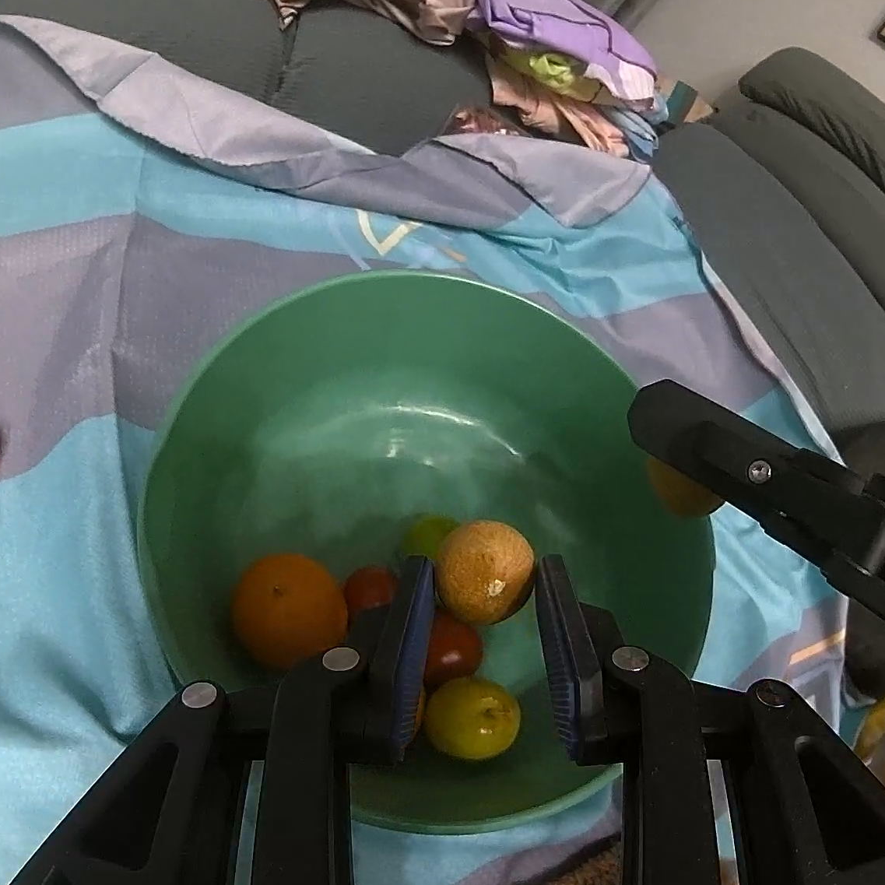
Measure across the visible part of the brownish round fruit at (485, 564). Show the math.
Real size ≈ 2.7 cm
Endpoints: (482, 520), (490, 625)
Size in the image = √((490 − 482)² + (625 − 520)²) = 105 px
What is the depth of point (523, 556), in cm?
11.7
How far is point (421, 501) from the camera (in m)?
0.23
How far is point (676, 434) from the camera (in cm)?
10.7
